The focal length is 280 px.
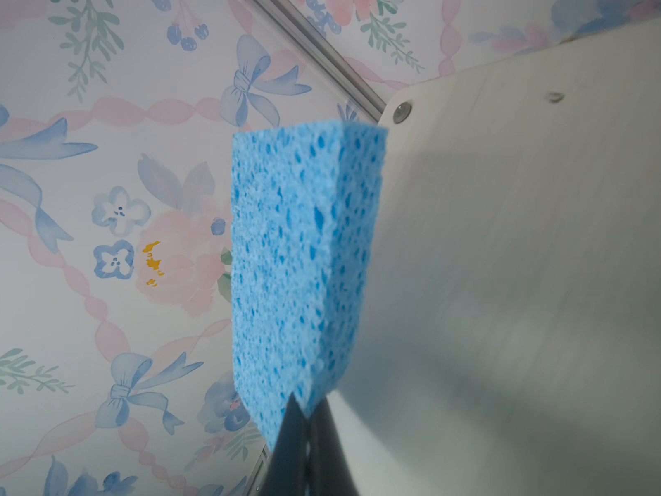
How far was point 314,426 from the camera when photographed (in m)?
0.074

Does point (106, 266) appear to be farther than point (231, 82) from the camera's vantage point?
No

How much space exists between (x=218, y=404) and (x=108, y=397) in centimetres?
20.6

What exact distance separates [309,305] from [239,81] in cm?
51.6

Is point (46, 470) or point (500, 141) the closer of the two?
point (500, 141)

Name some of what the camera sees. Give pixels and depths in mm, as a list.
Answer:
- blue sponge (301, 265): 79 mm
- shelf (533, 257): 98 mm

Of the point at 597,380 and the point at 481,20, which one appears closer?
the point at 597,380

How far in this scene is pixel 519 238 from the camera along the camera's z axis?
0.103m

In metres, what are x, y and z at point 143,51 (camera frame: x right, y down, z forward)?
(-0.279, -0.273, 0.389)

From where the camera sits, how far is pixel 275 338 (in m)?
0.093

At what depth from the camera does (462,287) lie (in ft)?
0.368

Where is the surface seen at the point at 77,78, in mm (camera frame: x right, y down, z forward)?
(-345, -218, 350)

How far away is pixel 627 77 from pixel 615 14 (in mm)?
345

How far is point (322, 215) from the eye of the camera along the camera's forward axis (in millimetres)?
71

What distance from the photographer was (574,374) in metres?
0.082

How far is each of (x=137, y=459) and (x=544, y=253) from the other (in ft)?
2.375

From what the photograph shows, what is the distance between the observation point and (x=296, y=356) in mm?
84

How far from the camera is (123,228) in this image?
0.411 metres
